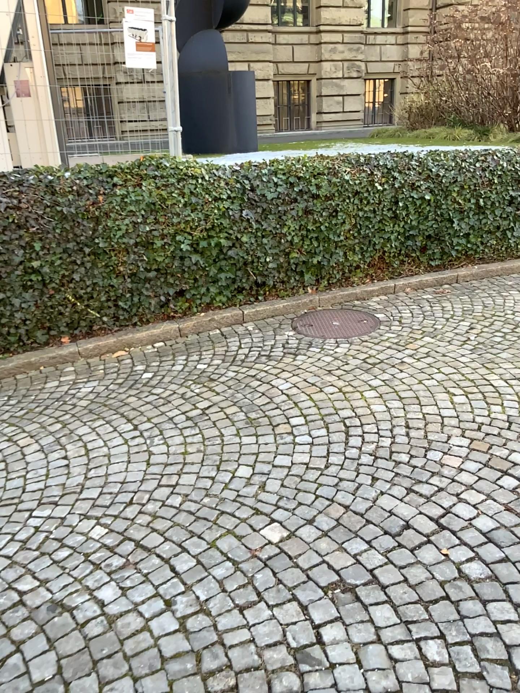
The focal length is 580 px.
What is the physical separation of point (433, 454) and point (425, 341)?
1.61m

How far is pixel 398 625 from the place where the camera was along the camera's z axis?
201 centimetres

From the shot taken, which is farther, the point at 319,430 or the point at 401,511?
the point at 319,430

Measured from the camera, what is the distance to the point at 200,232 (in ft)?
16.3

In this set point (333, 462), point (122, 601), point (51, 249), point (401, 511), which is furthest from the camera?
point (51, 249)

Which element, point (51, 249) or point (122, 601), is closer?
point (122, 601)

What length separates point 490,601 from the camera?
2086 mm

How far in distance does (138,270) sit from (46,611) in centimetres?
313

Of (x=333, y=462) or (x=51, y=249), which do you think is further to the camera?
(x=51, y=249)

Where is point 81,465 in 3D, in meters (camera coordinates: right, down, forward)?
(-0.97, 0.69, 3.15)

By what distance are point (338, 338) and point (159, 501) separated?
223 centimetres

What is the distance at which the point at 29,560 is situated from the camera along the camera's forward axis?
2.46m

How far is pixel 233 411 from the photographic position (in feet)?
11.8

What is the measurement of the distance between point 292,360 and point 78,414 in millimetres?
1545

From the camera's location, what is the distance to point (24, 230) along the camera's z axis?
4.50m

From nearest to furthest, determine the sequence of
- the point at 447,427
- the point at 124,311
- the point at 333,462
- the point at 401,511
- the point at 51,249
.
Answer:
the point at 401,511 → the point at 333,462 → the point at 447,427 → the point at 51,249 → the point at 124,311

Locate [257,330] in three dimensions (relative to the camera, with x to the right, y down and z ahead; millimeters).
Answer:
(-13, -73, 4852)

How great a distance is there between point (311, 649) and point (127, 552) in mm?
919

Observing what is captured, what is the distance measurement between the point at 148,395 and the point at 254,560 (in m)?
1.79

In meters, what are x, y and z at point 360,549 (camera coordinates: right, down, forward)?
(0.42, 0.87, 2.38)

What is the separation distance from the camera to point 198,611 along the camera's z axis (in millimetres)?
2117

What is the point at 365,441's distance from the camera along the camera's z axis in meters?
3.15

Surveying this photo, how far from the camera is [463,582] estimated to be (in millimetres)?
2176
